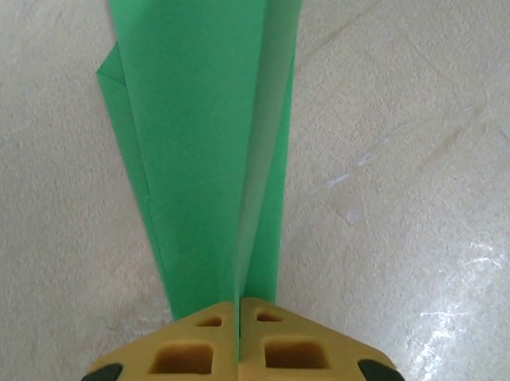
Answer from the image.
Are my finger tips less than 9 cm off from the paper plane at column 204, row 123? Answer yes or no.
Yes.
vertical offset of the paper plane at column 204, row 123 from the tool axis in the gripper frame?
3.9 cm up.
